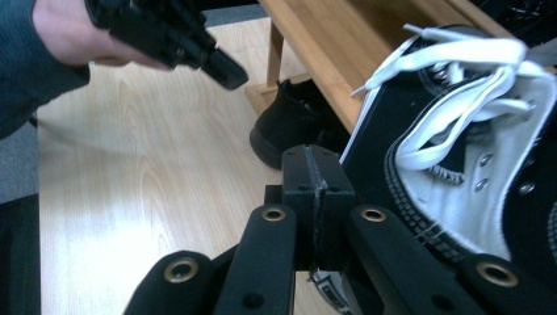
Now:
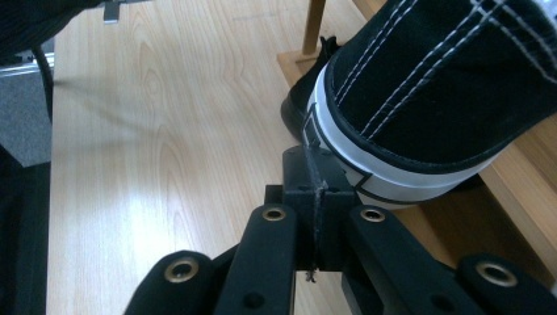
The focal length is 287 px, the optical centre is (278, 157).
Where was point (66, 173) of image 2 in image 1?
[54, 207]
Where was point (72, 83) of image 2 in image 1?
[56, 122]
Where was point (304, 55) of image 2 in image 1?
[268, 87]
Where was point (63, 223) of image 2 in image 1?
[54, 253]
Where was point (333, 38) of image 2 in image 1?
[287, 80]
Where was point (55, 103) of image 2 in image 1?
[40, 141]
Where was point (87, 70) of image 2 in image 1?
[69, 109]
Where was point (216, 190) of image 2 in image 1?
[195, 213]
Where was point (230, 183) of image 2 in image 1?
[208, 205]
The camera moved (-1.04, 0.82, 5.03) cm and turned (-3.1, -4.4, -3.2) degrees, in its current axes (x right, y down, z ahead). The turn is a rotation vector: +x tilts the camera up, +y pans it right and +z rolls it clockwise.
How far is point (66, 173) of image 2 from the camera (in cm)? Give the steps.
In image 1: (54, 207)
Lens distortion: small
Corrected for the turn = (54, 207) rotated by (3.1, 4.4, 3.2) degrees = (87, 178)
Disparity in x = 87 - 66 = 21 px
Pixels from centre = 87 - 278 = -191 px
Depth = (focal length · move right - pixels from centre · move ahead) / disparity = (287 · (-1.04) - (-191) · 5.03) / 21 = (-298.48 - (-960.73)) / 21 = 662.25 / 21 = 31.5 cm
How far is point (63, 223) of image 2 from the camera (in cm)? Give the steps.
In image 1: (54, 253)
Lens distortion: small
Corrected for the turn = (54, 253) rotated by (3.1, 4.4, 3.2) degrees = (86, 220)
Disparity in x = 86 - 63 = 23 px
Pixels from centre = 86 - 278 = -192 px
Depth = (focal length · move right - pixels from centre · move ahead) / disparity = (287 · (-1.04) - (-192) · 5.03) / 23 = (-298.48 - (-965.76)) / 23 = 667.28 / 23 = 29.0 cm
